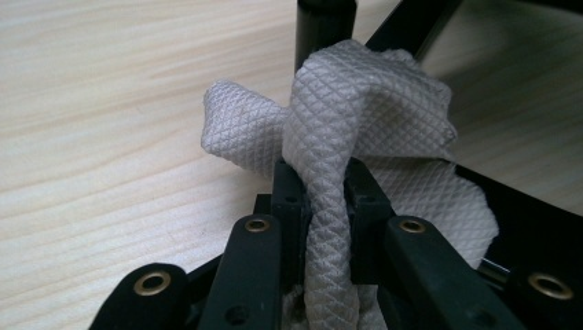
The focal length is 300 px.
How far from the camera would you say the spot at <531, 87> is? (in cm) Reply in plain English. The spot at <531, 87> appears at a camera distance of 17.2 centimetres.
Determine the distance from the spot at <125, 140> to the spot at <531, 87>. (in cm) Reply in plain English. Going straight from the spot at <125, 140> to the spot at <531, 87> covers 22.7 centimetres.
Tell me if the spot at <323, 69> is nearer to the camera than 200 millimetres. yes
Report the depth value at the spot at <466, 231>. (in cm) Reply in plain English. The distance between the lens and the spot at <466, 231> is 9.5 centimetres.
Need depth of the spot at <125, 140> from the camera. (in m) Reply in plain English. Along the camera's viewing axis, the spot at <125, 140> is 0.149 metres out.
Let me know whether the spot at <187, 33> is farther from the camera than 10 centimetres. yes
